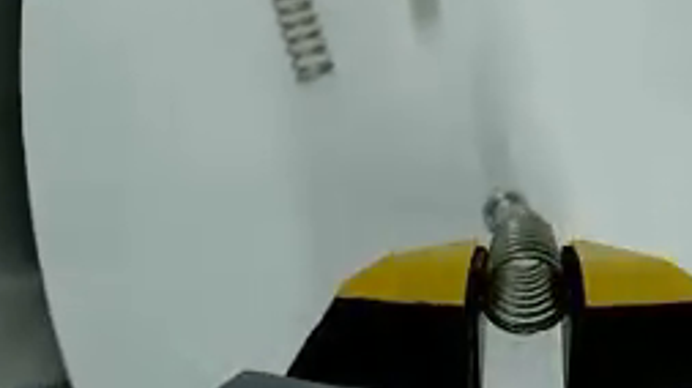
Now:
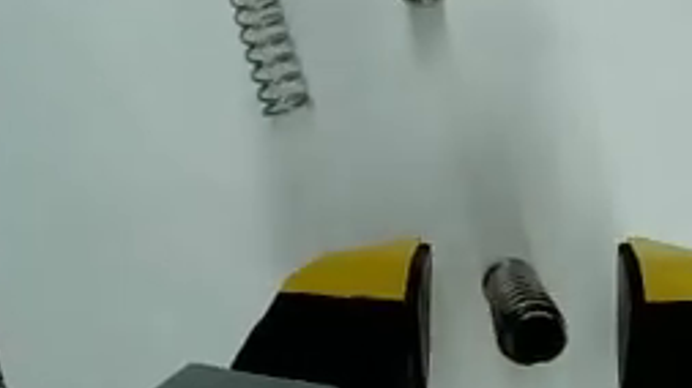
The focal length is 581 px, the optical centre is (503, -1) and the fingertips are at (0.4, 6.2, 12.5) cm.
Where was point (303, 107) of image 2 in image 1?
[328, 74]
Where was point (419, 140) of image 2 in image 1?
[421, 104]
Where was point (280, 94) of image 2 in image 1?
[310, 63]
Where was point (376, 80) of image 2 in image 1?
[384, 53]
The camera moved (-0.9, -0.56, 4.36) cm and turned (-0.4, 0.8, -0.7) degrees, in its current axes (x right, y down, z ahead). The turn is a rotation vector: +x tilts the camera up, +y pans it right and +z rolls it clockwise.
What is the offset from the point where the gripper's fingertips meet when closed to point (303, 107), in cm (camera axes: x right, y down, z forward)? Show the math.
Match in image 1: (328, 74)
Lens distortion: small
Corrected for the turn = (328, 74) rotated by (0.4, -0.8, 0.7) degrees = (318, 68)
Parallax in y = 68 − 107 = -39 px
Pixels from centre = 68 − (-1) = 69 px
Depth = (focal length × move down − pixels from centre × move ahead) / parallax = (581 × (-0.56) − 69 × 4.36) / (-39) = (-325.36 − 300.84) / (-39) = -626.2 / (-39) = 16.1 cm
Right of the camera ≈ -5.9 cm
Down from the camera ≈ 3.2 cm
From the fingertips = (right, down, depth) − fingertips = (-5.9, 3.2, 16.1) − (0.4, 6.2, 12.5) = (-6.3, -3.0, 3.6) cm
If I closed now, would that point be between the fingertips? no
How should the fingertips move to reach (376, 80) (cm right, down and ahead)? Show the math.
Match in image 1: (384, 53)
Lens distortion: small
Corrected for the turn = (384, 53) rotated by (0.4, -0.8, 0.7) degrees = (375, 48)
Parallax in y = 48 − 80 = -32 px
Pixels from centre = 48 − (-1) = 49 px
Depth = (focal length × move down − pixels from centre × move ahead) / parallax = (581 × (-0.56) − 49 × 4.36) / (-32) = (-325.36 − 213.64) / (-32) = -539 / (-32) = 16.8 cm
Right of the camera = (x − centre x) × depth / focal length = (376 − 503) × 16.8 / 581 = -3.7 cm
Down from the camera = (y − centre y) × depth / focal length = (80 − (-1)) × 16.8 / 581 = 2.3 cm
From the fingertips = (right, down, depth) − fingertips = (-3.7, 2.3, 16.8) − (0.4, 6.2, 12.5) = (-4.1, -3.9, 4.3) cm
If I closed now, would that point be between the fingertips? no
